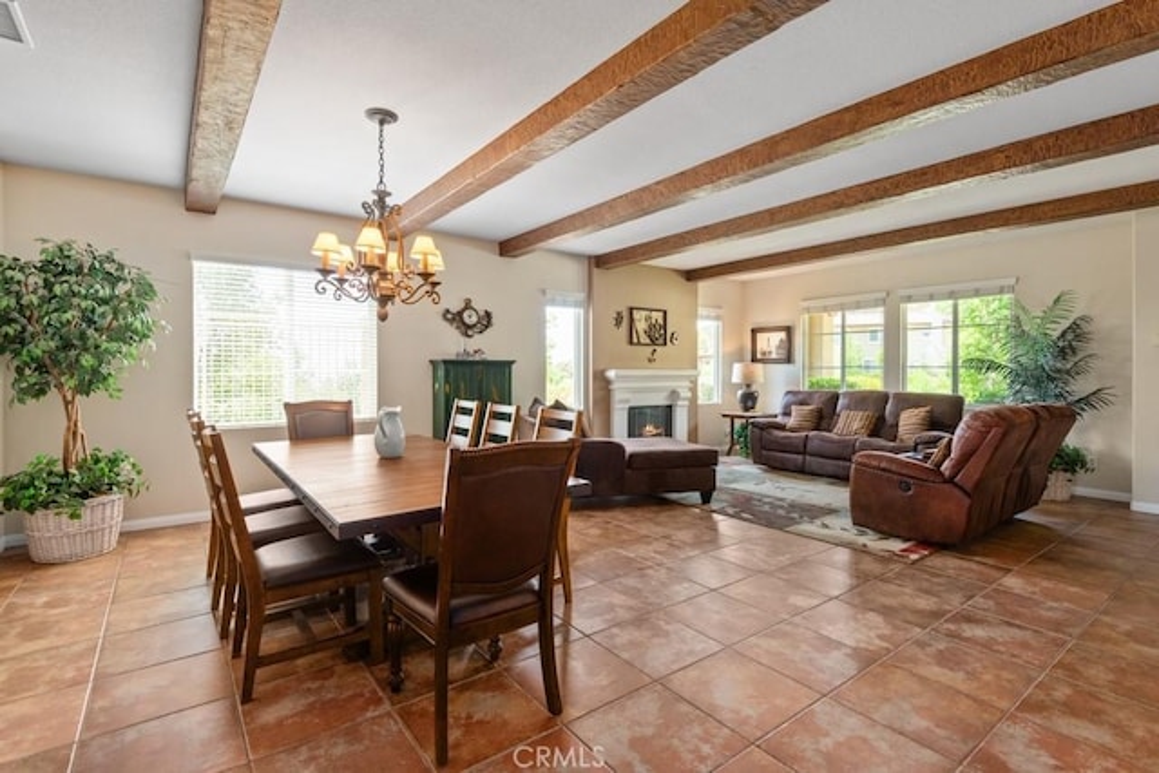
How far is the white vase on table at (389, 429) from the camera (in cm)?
306.2
